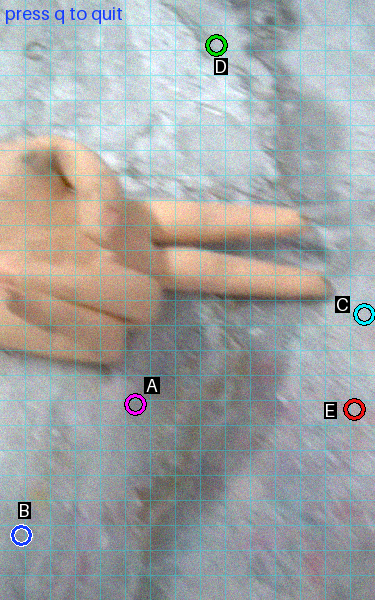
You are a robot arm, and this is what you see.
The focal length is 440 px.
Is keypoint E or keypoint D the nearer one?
keypoint E
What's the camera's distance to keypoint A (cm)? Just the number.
18.2
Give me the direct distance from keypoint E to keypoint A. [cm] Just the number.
8.9
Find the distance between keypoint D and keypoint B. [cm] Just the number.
27.5
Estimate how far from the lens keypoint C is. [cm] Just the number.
21.2
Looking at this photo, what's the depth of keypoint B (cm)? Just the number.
15.7
